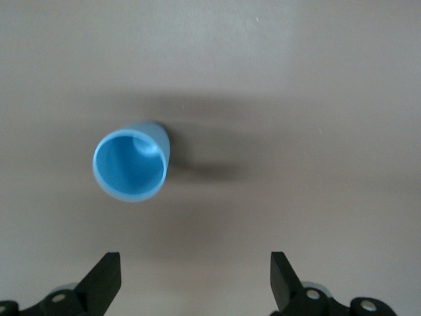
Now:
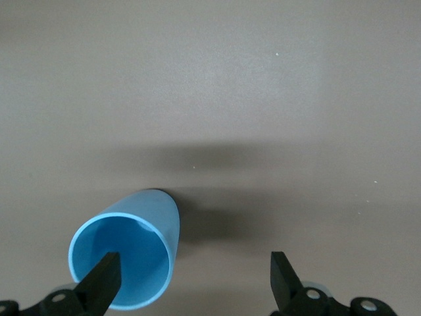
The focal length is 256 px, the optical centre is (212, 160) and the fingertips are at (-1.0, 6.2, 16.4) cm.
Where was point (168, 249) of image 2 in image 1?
[164, 163]
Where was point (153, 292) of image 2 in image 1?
[151, 187]
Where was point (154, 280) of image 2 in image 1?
[152, 180]
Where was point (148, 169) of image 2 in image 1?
[146, 105]
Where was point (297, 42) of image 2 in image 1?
[274, 10]
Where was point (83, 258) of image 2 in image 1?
[102, 163]
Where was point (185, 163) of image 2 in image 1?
[176, 104]
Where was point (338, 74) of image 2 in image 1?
[304, 41]
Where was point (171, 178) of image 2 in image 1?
[164, 114]
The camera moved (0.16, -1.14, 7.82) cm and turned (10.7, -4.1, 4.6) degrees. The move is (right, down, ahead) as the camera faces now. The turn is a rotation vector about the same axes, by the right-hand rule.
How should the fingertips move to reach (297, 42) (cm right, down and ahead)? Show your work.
Match in image 1: (274, 10)
Lens distortion: small
Corrected for the turn = (274, 10) rotated by (-10.7, 4.1, -4.6) degrees = (278, 62)
Shift in y = 62 − 42 = 20 px
Pixels from centre = 62 − 160 = -98 px
Depth = (focal length × move down − pixels from centre × move ahead) / shift = (256 × (-1.14) − (-98) × 7.82) / 20 = (-291.84 − (-766.36)) / 20 = 474.52 / 20 = 23.7 cm
Right of the camera ≈ 7.9 cm
Down from the camera ≈ -11.1 cm
Offset = (right, down, depth) − fingertips = (7.9, -11.1, 23.7) − (-1.0, 6.2, 16.4) = (8.9, -17.3, 7.3) cm
Would the fingertips close on that exact spot? no
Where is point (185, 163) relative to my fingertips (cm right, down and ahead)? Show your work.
Match in image 1: (176, 104)
Lens distortion: small
Corrected for the turn = (176, 104) rotated by (-10.7, 4.1, -4.6) degrees = (193, 155)
Shift in x = 193 − 185 = 8 px, too small to triangulate
Depth by eye ≈ 27.4 cm
Right of the camera = (x − centre x) × depth / focal length = (185 − 212) × 27.4 / 256 = -2.9 cm
Down from the camera = (y − centre y) × depth / focal length = (163 − 160) × 27.4 / 256 = 0.3 cm
Offset = (right, down, depth) − fingertips = (-2.9, 0.3, 27.4) − (-1.0, 6.2, 16.4) = (-1.9, -5.9, 11.0) cm
Would the fingertips close on that exact spot? no
